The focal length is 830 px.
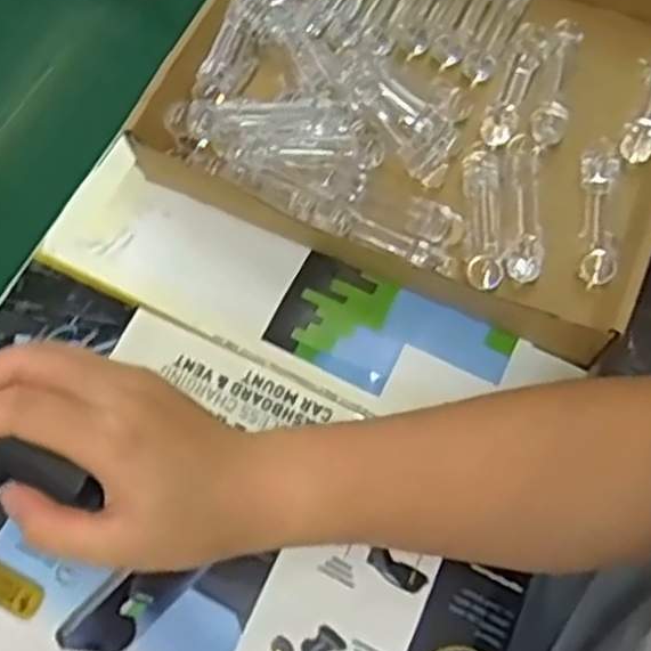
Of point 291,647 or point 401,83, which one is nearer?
point 291,647

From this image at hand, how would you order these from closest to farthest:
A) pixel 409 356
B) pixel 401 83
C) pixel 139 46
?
pixel 409 356 < pixel 401 83 < pixel 139 46

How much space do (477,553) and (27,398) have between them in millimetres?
218

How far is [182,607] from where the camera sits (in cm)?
45.0

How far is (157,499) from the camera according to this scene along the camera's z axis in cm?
34.9

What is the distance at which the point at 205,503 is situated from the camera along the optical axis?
0.360 meters

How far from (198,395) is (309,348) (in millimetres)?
69

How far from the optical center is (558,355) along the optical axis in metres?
0.488

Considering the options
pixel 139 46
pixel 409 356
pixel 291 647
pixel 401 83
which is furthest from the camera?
pixel 139 46

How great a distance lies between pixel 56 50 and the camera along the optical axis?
0.795 meters

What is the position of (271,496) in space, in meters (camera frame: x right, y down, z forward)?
(-0.023, 0.072, 0.373)

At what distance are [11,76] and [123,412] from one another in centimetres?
59.8

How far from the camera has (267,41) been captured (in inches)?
21.83

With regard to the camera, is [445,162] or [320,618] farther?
[445,162]

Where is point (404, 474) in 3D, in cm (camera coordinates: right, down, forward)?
(3.5, 6.6, 39.0)

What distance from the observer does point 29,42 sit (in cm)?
79.1

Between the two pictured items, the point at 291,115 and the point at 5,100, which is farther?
the point at 5,100

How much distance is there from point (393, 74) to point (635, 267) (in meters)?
0.201

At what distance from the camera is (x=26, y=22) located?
30.63 inches

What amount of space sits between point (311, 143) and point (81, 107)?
0.417m

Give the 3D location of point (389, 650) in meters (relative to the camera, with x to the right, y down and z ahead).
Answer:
(0.031, 0.158, 0.442)

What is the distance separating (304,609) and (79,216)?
270mm

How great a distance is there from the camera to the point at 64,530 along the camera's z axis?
1.129 feet
